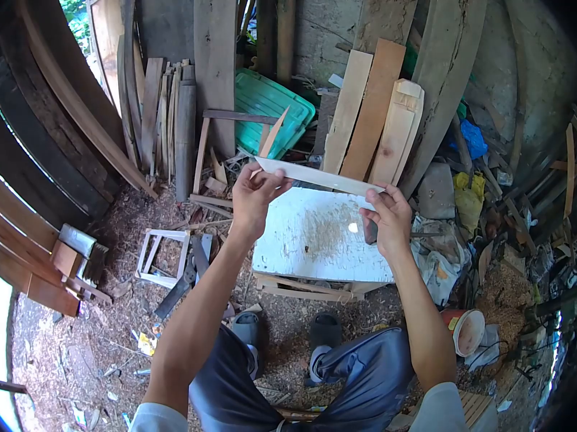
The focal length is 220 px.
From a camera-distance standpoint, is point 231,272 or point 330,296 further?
point 330,296

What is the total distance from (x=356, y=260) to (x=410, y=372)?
0.952ft

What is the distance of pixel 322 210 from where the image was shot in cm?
56.1

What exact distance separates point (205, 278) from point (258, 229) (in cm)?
11.0

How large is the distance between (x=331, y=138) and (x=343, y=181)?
1.744 ft

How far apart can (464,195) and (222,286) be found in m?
1.11

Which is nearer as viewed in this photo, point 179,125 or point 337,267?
point 337,267

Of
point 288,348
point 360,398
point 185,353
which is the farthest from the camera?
point 288,348

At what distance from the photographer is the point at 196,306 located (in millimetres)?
267

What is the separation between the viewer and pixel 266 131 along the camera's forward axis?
891 mm

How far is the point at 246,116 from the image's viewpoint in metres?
0.86

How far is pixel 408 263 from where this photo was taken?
1.017ft

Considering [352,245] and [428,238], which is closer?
[352,245]

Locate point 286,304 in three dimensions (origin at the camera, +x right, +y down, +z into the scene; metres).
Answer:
(-0.006, 0.330, 0.787)

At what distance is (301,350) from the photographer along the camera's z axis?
70.0 centimetres

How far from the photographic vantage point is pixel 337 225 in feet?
1.78

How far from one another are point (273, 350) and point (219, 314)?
1.749ft

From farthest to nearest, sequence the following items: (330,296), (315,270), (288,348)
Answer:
1. (330,296)
2. (288,348)
3. (315,270)

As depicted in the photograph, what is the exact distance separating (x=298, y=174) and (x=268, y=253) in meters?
0.22

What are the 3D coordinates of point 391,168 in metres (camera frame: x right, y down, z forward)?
(0.412, -0.187, 0.804)

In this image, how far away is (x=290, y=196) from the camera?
569mm

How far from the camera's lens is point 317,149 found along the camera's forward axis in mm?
1060

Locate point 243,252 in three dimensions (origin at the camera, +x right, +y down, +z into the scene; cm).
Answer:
(-6.7, 5.4, 32.4)
